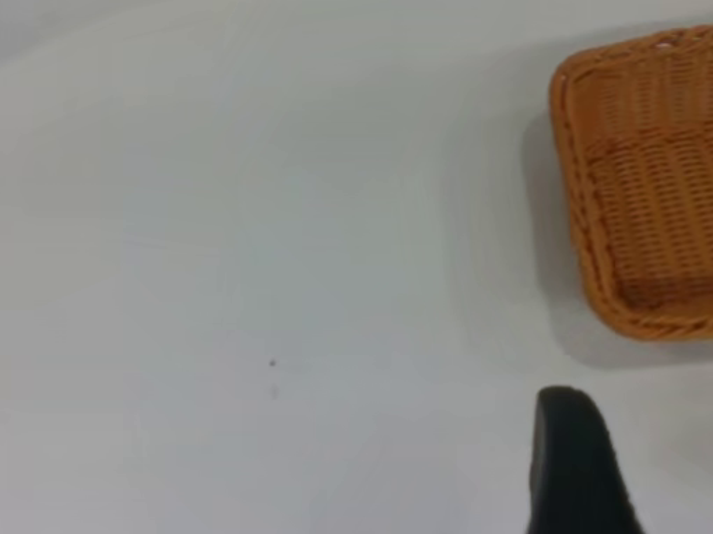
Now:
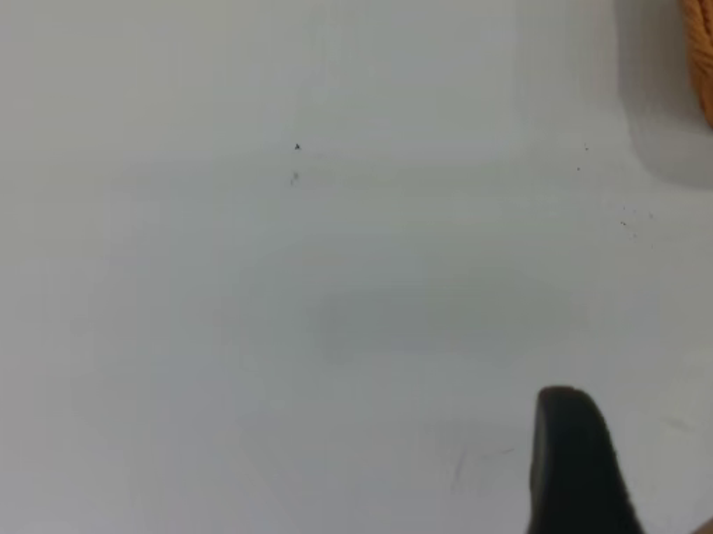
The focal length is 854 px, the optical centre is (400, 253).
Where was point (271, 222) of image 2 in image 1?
[256, 437]
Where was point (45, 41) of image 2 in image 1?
[33, 276]
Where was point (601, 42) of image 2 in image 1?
[520, 230]
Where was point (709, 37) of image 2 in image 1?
[603, 288]
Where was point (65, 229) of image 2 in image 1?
[81, 464]
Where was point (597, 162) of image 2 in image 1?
[524, 351]
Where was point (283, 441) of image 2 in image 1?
out of view
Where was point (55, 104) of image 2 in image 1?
[52, 340]
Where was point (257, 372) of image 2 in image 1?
out of view
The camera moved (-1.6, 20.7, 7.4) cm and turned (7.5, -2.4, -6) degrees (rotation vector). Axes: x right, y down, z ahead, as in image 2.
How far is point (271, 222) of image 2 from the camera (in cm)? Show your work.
In image 1: (256, 437)
Lens distortion: small
Corrected for the turn = (256, 437) rotated by (-7.5, 2.4, 6) degrees = (263, 541)
Parallax in y = 541 - 222 = 319 px
Pixels from centre = 541 - 253 = 288 px
Depth = (focal length * move down - pixels from centre * move ahead) / parallax = (854 * 20.7 - 288 * 7.4) / 319 = (17677.8 - 2131.2) / 319 = 15546.6 / 319 = 48.7 cm
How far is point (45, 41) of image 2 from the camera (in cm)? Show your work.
In image 1: (33, 276)
Lens distortion: small
Corrected for the turn = (33, 276) rotated by (-7.5, 2.4, 6) degrees = (65, 351)
Parallax in y = 351 - 41 = 310 px
Pixels from centre = 351 - 253 = 98 px
Depth = (focal length * move down - pixels from centre * move ahead) / parallax = (854 * 20.7 - 98 * 7.4) / 310 = (17677.8 - 725.2) / 310 = 16952.6 / 310 = 54.7 cm
